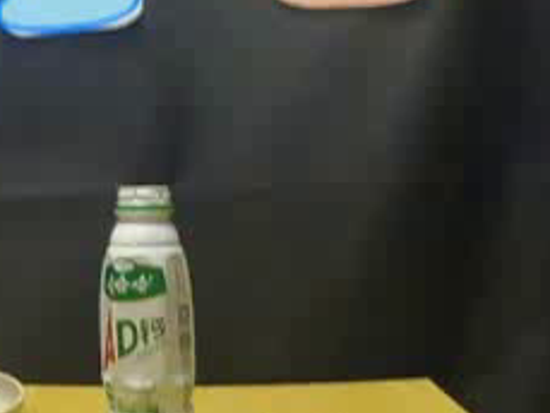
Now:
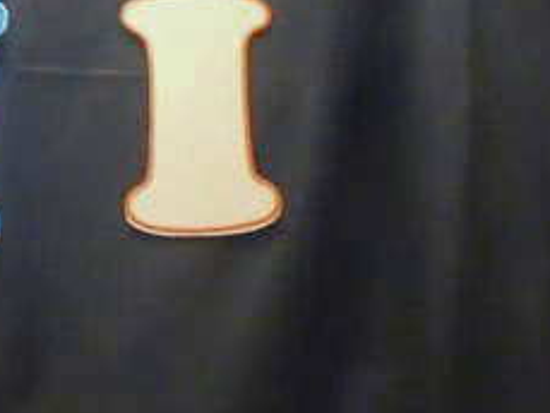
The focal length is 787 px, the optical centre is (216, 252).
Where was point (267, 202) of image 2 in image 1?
out of view
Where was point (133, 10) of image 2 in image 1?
out of view
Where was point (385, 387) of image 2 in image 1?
out of view
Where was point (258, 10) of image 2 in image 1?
out of view
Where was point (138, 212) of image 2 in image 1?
out of view
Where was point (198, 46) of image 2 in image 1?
out of view
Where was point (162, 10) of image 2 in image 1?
out of view
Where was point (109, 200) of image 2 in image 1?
out of view
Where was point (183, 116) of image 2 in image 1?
out of view
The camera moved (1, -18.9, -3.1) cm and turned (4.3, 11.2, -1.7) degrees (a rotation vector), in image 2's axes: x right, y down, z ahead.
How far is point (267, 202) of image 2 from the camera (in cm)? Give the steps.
In image 1: out of view, so can't triangulate
Estimated depth ≈ 81.1 cm
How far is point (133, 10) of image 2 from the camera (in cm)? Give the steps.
In image 1: out of view, so can't triangulate
Estimated depth ≈ 79.9 cm
